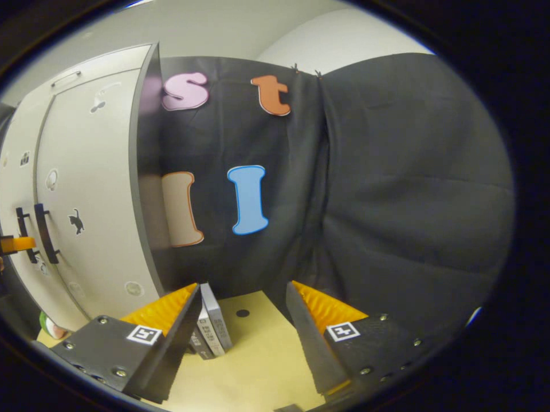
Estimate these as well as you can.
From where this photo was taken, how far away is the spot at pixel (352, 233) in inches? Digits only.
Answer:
30.0
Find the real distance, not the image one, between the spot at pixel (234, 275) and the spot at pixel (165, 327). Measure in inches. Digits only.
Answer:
28.9
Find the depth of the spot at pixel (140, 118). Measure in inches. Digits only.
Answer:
9.9
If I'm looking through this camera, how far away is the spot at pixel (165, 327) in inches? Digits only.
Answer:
2.6
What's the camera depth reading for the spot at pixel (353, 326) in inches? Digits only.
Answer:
2.8
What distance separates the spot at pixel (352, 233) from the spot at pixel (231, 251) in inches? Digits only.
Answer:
20.8
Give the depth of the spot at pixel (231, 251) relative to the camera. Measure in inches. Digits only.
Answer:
28.2
